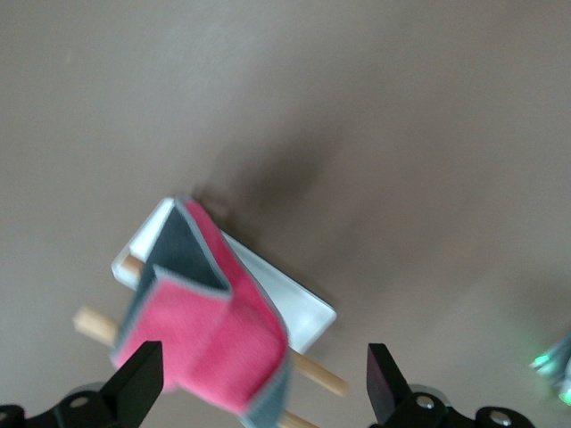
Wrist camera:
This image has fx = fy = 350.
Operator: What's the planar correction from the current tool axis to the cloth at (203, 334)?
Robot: left by 53 millimetres, down by 34 millimetres
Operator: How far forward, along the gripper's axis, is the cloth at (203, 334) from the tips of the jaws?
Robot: 91 millimetres
